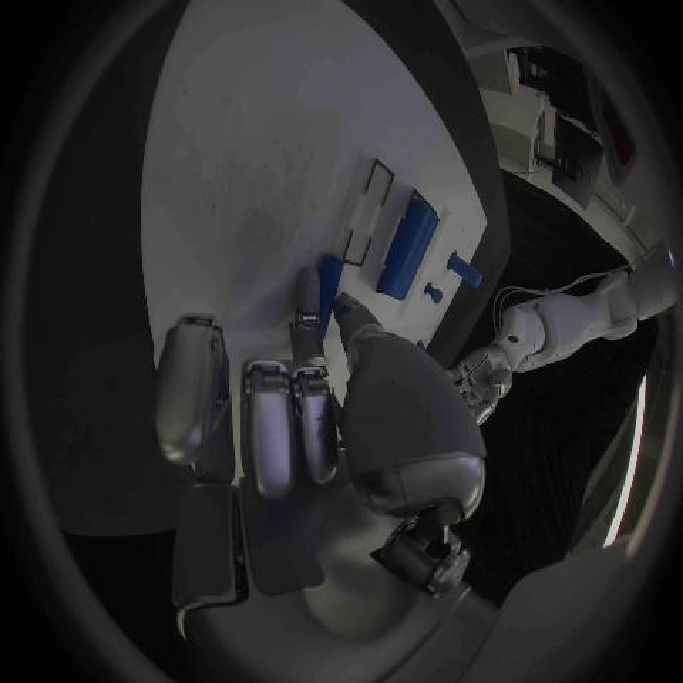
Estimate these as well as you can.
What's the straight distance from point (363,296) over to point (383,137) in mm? 103
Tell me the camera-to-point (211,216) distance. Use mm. 74
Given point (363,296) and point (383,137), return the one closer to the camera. point (383,137)
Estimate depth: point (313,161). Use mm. 87
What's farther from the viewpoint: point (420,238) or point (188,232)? point (420,238)
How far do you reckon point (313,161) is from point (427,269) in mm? 157
